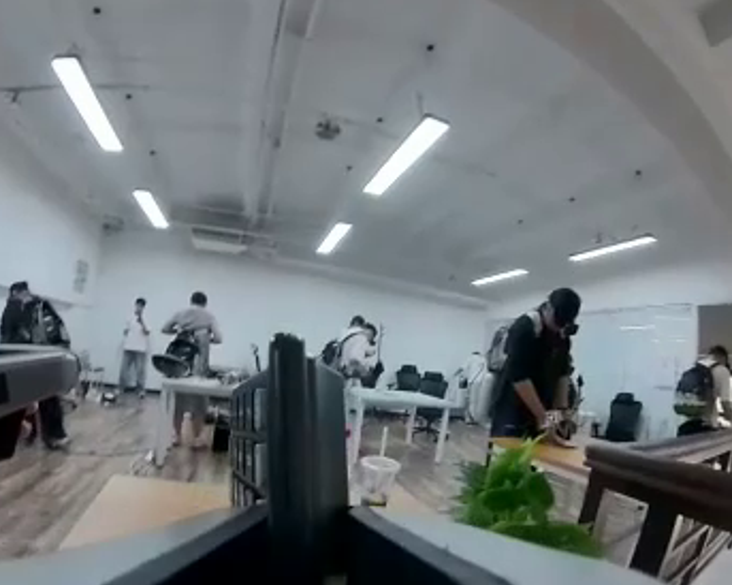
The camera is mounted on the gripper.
[request] Of the two, the spot at (575,195) and the spot at (137,466), which is closest to the camera?
[reply] spot at (137,466)
[request] Does the spot at (276,178) lie farther from the camera than the spot at (122,272)?
[reply] No
[request] Estimate the camera's range to the spot at (173,387). Give it in meters.
[reply] 2.33
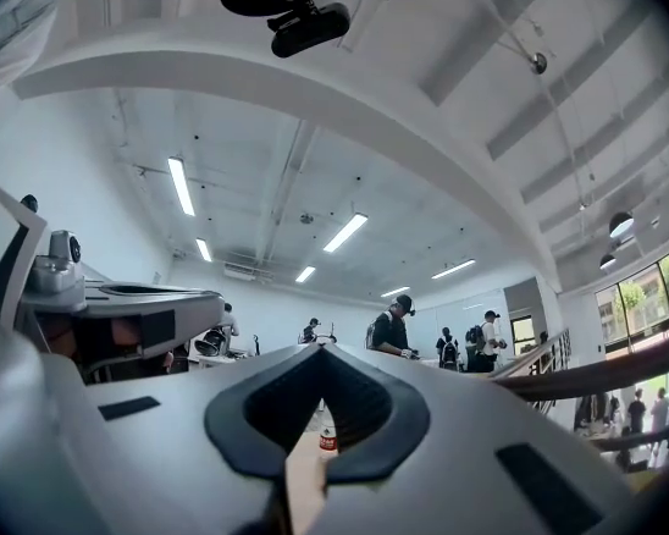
[request] Of the two, the spot at (159,266) and the spot at (210,209), which is closest to the camera?
[reply] spot at (210,209)
[request] Does the spot at (352,302) lie farther from the camera than the spot at (250,191)?
[reply] Yes
[request] Estimate the camera's range to the spot at (319,160). Give it in meters.
[reply] 2.57
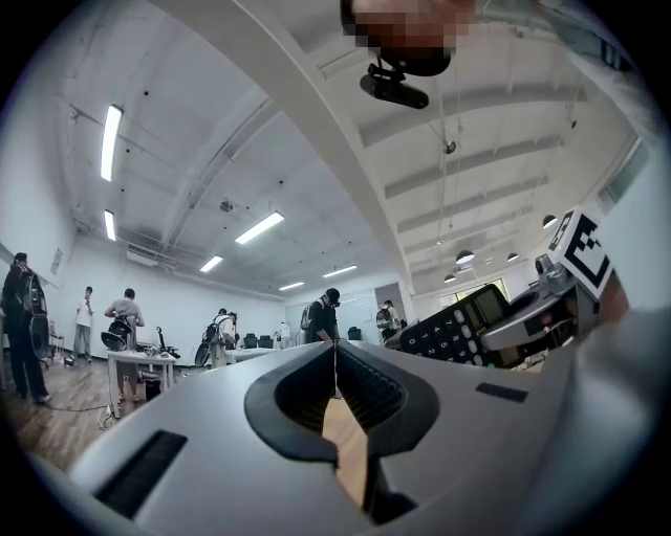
[request] Of the two, the spot at (383,277) and the spot at (336,202), which is closest to the camera?
[reply] spot at (336,202)
[request] Does the spot at (416,196) lie farther from the camera than the spot at (417,310)?
[reply] No
[request] Estimate the camera's range to the spot at (298,231). Give it in meters.
[reply] 4.26
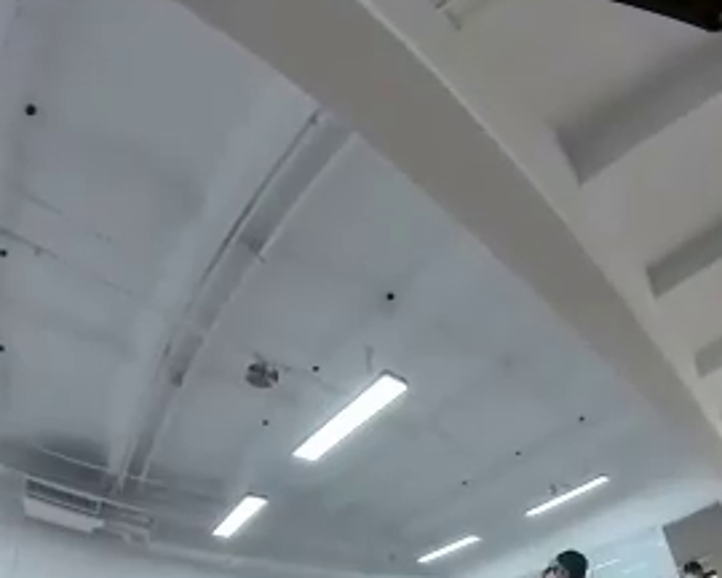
[request] Of the two, the spot at (461,416) and the spot at (228,258), which is closest to the camera?
[reply] spot at (228,258)
[request] Does the spot at (645,132) lie farther from the camera than the spot at (378,252)?
[reply] No
[request] Estimate the camera's range to the spot at (209,442). Give it in meters.
[reply] 4.55
